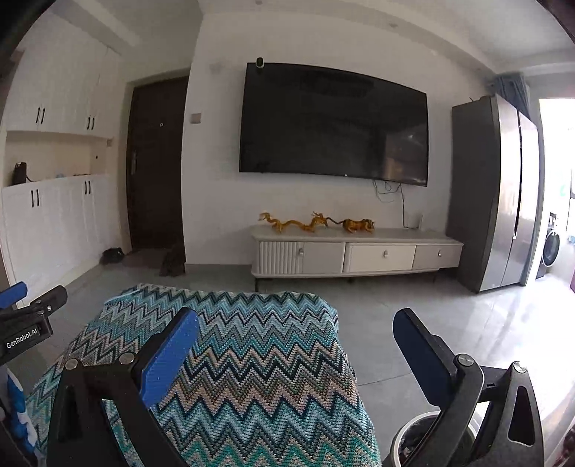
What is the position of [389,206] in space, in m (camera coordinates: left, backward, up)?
(-0.868, -1.816, 0.234)

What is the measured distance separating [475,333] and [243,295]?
142.2 cm

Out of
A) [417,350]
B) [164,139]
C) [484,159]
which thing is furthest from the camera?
[164,139]

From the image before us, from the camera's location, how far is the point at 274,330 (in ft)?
1.539

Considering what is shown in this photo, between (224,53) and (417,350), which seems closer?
(417,350)

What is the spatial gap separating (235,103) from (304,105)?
52.5cm

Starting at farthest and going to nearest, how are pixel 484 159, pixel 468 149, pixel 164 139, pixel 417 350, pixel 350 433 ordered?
pixel 164 139 → pixel 468 149 → pixel 484 159 → pixel 350 433 → pixel 417 350

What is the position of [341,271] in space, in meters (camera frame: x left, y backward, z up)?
(-0.387, -1.596, -0.274)

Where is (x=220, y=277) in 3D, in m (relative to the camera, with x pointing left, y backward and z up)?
(0.524, -1.710, -0.338)

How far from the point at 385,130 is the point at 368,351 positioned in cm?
160.5

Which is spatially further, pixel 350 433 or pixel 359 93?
pixel 359 93

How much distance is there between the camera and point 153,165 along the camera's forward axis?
2.159 m

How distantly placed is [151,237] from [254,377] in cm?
253.5

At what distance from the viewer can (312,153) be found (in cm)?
161.7

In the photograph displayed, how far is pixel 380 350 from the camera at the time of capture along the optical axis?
0.975 meters

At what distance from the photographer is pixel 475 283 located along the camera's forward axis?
1462 mm

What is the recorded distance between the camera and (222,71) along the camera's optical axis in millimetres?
1456

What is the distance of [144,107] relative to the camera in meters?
1.980

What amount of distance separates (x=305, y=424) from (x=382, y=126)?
6.299ft

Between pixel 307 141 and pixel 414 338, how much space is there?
1.675 m

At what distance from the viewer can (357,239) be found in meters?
1.555

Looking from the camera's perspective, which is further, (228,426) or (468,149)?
(468,149)

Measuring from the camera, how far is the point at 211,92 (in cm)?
149.8
